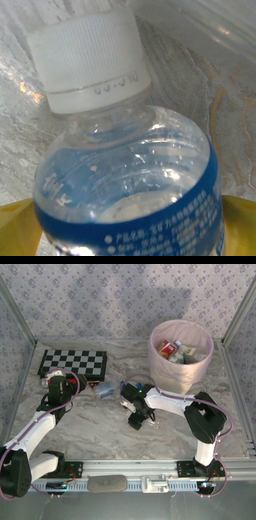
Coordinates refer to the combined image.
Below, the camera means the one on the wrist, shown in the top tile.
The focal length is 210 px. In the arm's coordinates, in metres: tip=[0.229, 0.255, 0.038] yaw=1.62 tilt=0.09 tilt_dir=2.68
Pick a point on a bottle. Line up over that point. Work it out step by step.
Bottle: pixel (127, 186)
Where the gripper would land: (127, 177)
Error right in the picture ≈ -0.002 m
Error up in the picture ≈ 0.024 m (measured parallel to the ground, though from here the point appears below the landing spot)
Picture right, in the arm's axes = (cos(yaw), sin(yaw)) = (cos(1.62), sin(1.62)) = (-0.049, 0.999)
Picture up, in the arm's axes = (-sin(yaw), cos(yaw)) = (-0.999, -0.049)
Move = error right * picture right + error up * picture up = -0.002 * (-0.049, 0.999) + 0.024 * (-0.999, -0.049) = (-0.024, -0.003) m
New position = tip + move = (0.229, 0.255) + (-0.024, -0.003) = (0.205, 0.252) m
Distance to move = sqrt((-0.024)^2 + (-0.003)^2) = 0.024 m
Lined up before the move (within 0.02 m)? 0.024 >= 0.02, so no
